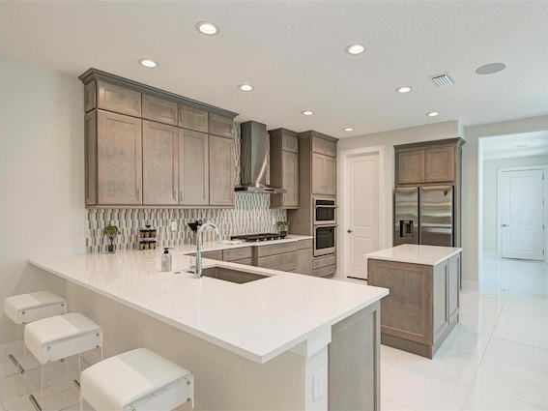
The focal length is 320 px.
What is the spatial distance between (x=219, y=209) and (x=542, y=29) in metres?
3.94

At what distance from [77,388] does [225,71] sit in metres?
2.95

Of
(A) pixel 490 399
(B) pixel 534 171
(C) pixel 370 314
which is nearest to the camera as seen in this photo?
(C) pixel 370 314

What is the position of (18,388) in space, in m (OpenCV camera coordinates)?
(-1.92, 1.37, 2.45)

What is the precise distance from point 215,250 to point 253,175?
1.61 metres

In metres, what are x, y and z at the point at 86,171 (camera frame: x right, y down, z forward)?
(-1.92, -0.35, 3.33)

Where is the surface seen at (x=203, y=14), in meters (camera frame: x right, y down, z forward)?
(-0.49, -1.31, 2.20)

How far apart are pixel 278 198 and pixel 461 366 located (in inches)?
138

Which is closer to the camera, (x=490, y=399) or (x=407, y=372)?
(x=490, y=399)

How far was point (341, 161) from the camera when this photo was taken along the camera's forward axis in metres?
6.12

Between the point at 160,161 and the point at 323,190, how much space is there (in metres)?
3.08

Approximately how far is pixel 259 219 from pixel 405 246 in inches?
96.4

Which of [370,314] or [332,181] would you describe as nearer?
[370,314]

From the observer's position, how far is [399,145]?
543 centimetres

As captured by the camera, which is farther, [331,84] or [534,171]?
[534,171]

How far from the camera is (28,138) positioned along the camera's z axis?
3.02 m

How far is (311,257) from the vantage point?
5.46m

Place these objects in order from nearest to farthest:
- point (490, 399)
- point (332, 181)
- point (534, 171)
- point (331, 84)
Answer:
point (490, 399)
point (331, 84)
point (332, 181)
point (534, 171)

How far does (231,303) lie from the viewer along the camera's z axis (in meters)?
1.60

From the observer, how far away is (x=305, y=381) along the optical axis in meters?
1.30

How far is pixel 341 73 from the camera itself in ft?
10.3

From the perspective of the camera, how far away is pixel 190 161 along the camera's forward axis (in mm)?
3980

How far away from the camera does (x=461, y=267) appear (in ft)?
17.0
